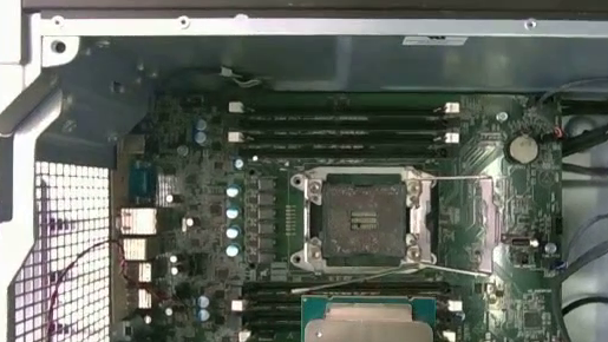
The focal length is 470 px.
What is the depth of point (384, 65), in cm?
27.1
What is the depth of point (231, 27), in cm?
18.4
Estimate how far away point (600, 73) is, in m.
0.284
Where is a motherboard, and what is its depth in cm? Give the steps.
Location: (288, 197)
Edges: (125, 253), (560, 259)
Span in pixels = sqrt((560 - 125)**2 + (259 - 253)**2) = 435 px
Physical span ~ 29.9 cm
Distance = focal length * physical span / span in pixels = 470 * 29.9 / 435 = 32.3 cm
